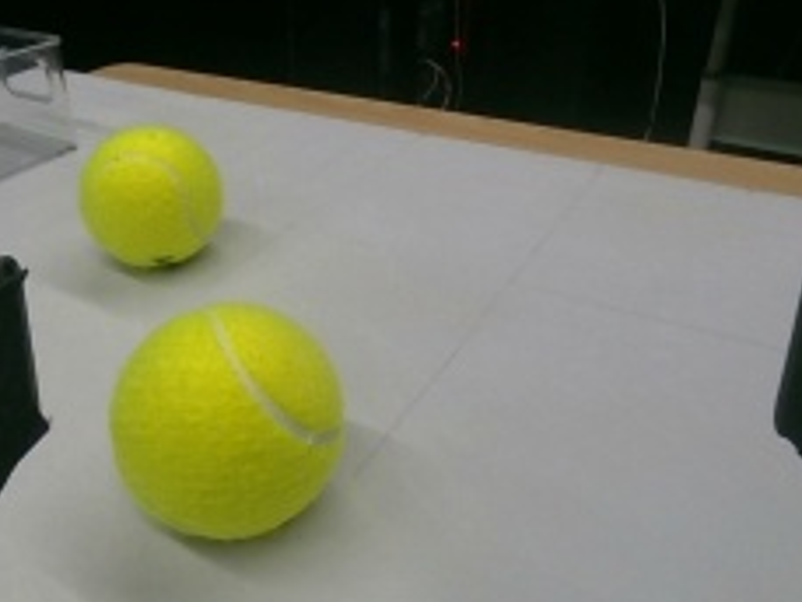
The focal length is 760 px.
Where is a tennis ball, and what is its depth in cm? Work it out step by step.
Pixel: (225, 400)
Edge pixels: (225, 302), (225, 537)
Size in pixels = 537 - 302 = 235 px
Real size ~ 6.2 cm
Depth = focal length * real size / size in pixels = 760 * 6.2 / 235 = 20.1 cm
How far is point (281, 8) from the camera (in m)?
1.439
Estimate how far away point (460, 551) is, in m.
0.218
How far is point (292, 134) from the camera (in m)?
0.514
